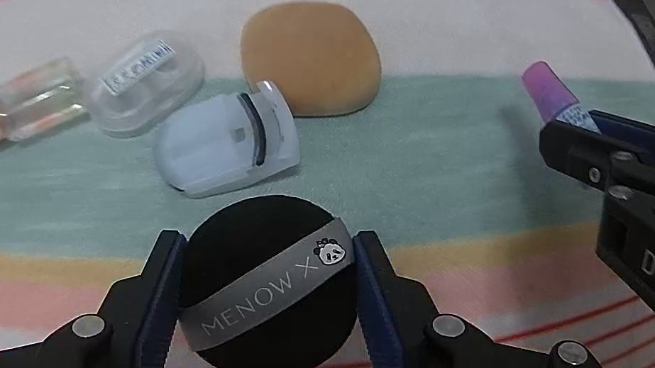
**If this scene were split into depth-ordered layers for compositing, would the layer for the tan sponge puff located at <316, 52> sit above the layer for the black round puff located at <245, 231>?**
no

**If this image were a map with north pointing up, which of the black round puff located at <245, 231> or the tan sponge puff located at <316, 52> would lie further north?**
the tan sponge puff

